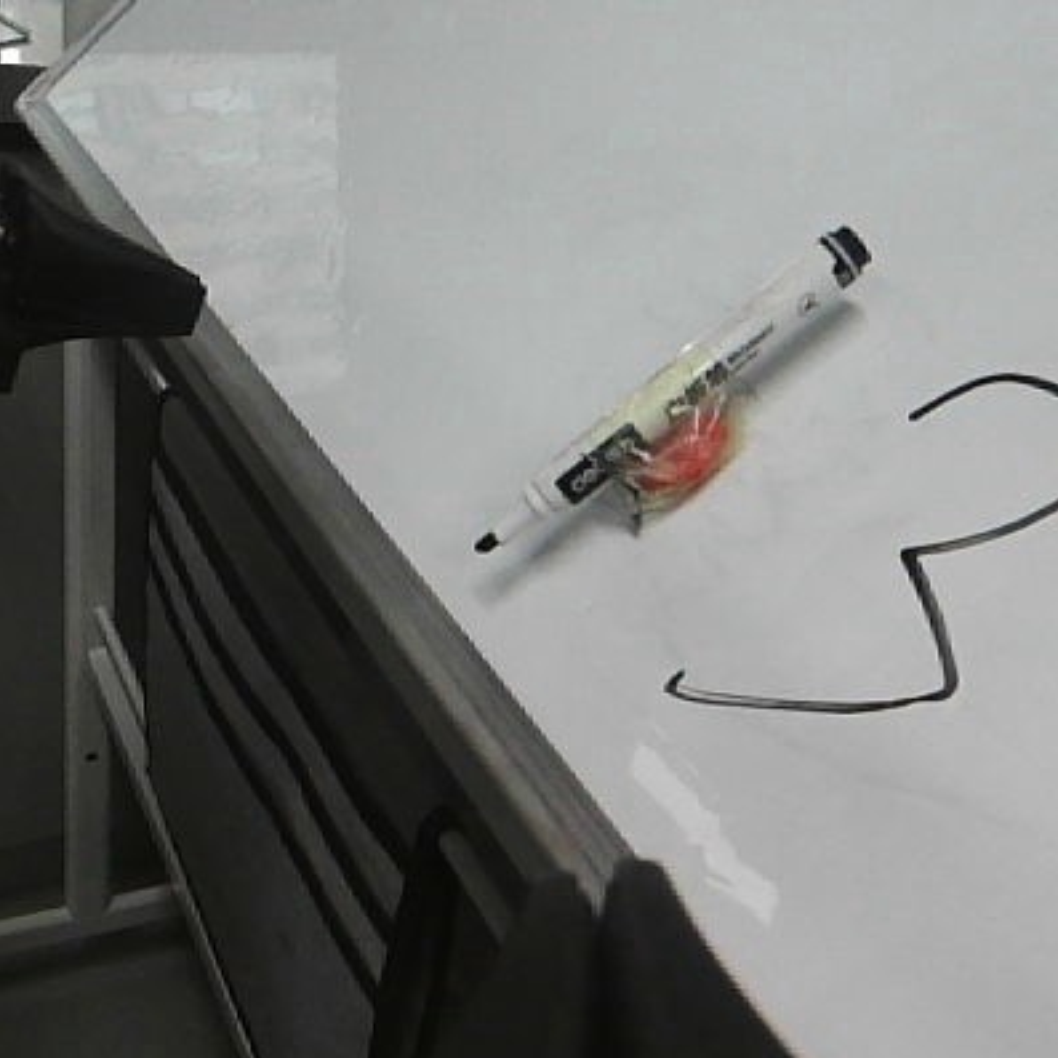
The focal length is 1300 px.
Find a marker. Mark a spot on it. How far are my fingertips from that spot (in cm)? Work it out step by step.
Where the fingertips would meet: pixel (609, 966), depth ~ 11.7 cm
Marker: pixel (838, 259), depth ~ 36.5 cm
Ahead = object depth - fingertip depth = 36.5 - 11.7 = 24.8 cm
Right of the fingertips ~ 6.5 cm
Down from the fingertips ~ -13.0 cm
Total distance = sqrt(ahead**2 + right**2 + down**2) = sqrt(24.8**2 + 6.5**2 + (-13.0)**2) = 28.7 cm
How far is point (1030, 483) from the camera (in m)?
0.323
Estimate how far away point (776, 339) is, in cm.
37.1
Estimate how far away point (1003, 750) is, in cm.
29.5
